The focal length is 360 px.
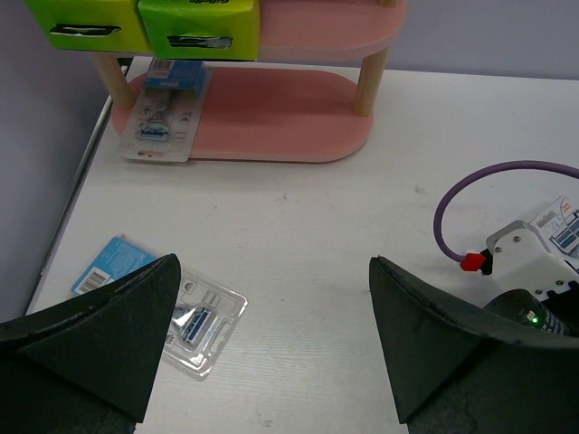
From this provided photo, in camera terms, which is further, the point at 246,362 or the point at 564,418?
the point at 246,362

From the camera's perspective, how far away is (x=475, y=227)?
0.48 meters

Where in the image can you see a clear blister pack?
[165,116]

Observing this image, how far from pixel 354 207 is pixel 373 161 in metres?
0.09

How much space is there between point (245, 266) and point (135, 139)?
24.3 centimetres

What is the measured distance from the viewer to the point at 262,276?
0.44 metres

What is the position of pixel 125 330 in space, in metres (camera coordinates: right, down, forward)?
(-0.046, 0.031, 0.100)

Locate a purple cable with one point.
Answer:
[451, 194]

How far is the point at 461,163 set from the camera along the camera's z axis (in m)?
0.53

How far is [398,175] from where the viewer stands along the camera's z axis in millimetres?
518

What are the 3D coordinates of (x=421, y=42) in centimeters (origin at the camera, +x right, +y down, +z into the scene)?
(21.7, -29.0, 57.3)

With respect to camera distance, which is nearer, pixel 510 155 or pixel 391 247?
pixel 391 247

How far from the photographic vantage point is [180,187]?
0.50m

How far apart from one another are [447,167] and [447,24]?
8.86 inches

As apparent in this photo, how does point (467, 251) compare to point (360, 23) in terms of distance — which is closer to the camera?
point (360, 23)

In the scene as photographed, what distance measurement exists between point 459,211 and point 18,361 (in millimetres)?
517

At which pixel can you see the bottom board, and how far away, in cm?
(271,113), 53.2 cm

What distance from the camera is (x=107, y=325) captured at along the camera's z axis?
0.297ft

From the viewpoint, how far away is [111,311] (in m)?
0.09

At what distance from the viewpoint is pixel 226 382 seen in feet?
1.25
